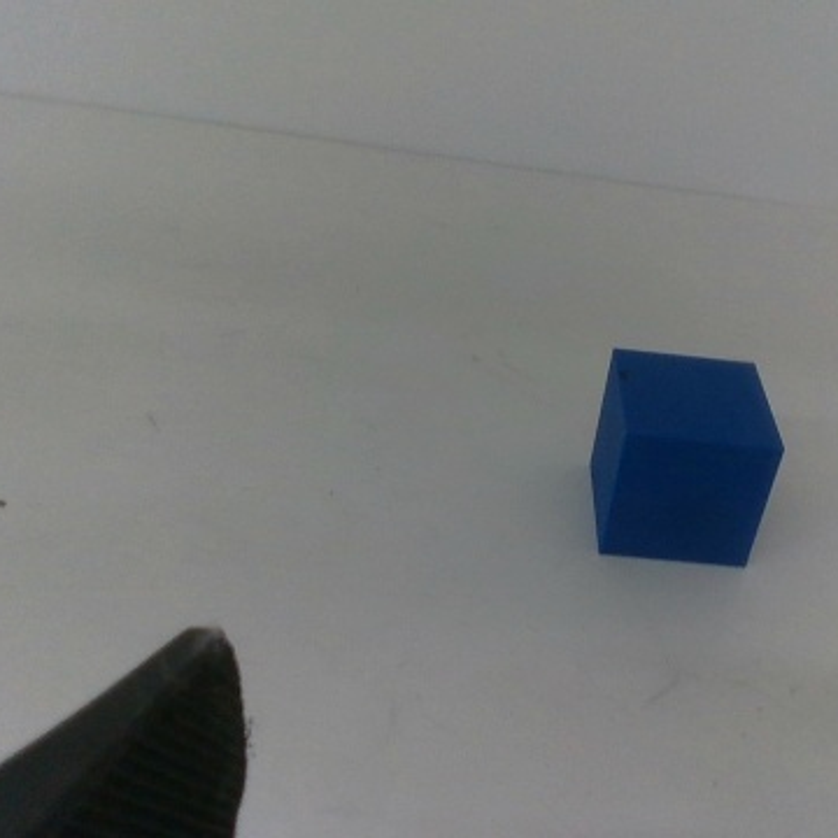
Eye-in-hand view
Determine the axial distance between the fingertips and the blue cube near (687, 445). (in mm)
Around 207 mm forward.
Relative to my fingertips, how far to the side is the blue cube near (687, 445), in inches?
About 1.9 in right.
